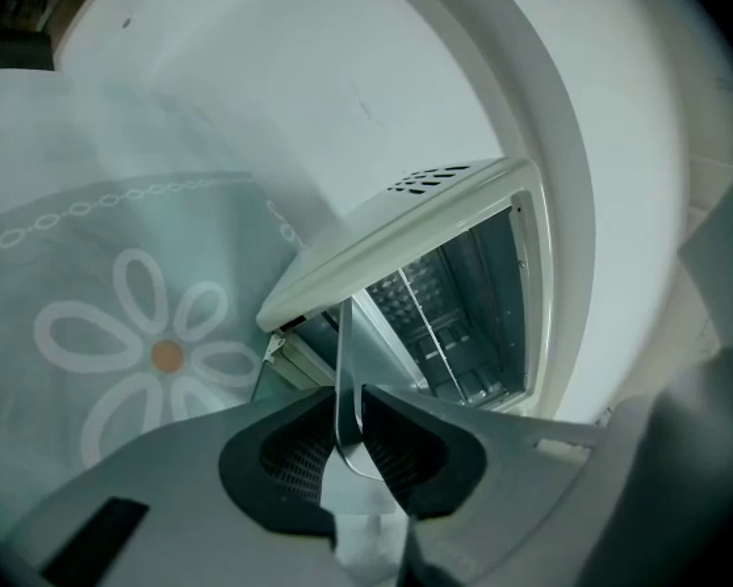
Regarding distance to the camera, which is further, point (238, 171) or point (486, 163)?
point (238, 171)

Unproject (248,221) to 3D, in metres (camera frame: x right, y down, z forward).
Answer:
(-0.167, -0.103, 0.245)

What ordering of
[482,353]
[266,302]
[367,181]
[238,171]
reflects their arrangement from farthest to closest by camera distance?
[367,181]
[482,353]
[238,171]
[266,302]

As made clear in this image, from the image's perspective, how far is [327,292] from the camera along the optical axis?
14.4 centimetres

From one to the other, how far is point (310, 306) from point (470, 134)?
56.4cm

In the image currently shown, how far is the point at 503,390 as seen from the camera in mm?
287

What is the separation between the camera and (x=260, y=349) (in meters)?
0.168

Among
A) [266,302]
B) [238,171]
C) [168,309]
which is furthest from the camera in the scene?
[238,171]

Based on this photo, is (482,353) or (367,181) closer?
(482,353)

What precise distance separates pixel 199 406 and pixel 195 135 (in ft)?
1.197

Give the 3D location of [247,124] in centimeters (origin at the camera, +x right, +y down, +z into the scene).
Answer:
(-27.9, -40.8, 33.5)

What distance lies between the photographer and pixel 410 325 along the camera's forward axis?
0.475 metres

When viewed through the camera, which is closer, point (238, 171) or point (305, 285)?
point (305, 285)

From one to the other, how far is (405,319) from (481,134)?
1.686 feet

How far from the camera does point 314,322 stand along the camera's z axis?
183 millimetres

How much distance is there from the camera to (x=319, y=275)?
0.141 metres

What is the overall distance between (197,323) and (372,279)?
0.450 feet

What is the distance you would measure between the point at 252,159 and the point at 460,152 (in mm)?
515

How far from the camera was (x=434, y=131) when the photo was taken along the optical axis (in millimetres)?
385

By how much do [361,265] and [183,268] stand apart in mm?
147

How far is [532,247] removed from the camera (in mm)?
132

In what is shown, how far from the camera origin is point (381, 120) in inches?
14.46

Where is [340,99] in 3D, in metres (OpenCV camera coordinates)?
(-0.050, -0.442, 0.336)
